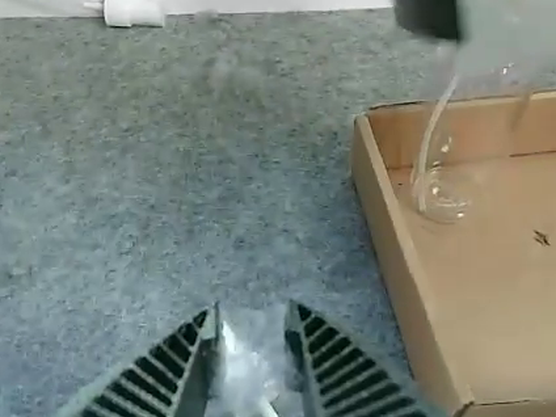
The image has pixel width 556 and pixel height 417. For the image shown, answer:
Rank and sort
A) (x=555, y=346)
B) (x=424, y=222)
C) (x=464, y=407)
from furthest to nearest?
(x=424, y=222), (x=555, y=346), (x=464, y=407)

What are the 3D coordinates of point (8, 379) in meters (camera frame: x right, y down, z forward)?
(-0.115, 0.073, 0.245)

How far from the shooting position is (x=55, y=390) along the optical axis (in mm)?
242

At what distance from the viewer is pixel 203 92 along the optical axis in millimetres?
370

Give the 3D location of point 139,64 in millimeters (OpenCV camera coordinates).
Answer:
(-90, -93, 387)

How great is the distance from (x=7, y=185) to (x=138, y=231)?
3.21 inches

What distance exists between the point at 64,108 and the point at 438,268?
0.773ft

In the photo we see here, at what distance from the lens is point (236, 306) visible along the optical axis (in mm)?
271

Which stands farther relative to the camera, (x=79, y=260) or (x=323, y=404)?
(x=79, y=260)

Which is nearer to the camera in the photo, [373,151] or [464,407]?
[464,407]

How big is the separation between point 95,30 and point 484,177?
0.273 meters

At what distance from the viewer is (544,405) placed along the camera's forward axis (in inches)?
8.16

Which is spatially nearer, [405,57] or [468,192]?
[468,192]

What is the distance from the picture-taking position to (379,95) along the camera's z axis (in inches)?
14.61

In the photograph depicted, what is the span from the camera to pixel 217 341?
0.412 ft

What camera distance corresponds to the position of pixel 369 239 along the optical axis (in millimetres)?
297

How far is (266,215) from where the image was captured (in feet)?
1.005

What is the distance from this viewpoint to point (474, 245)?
0.966ft

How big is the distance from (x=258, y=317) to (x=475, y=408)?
100 mm

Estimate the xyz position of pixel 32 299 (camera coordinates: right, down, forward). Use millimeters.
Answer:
(-115, 42, 270)

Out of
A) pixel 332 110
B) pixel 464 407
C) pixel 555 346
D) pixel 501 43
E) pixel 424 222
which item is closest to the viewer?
pixel 501 43

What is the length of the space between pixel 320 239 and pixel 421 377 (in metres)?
0.086

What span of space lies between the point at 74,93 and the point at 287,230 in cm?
16.8
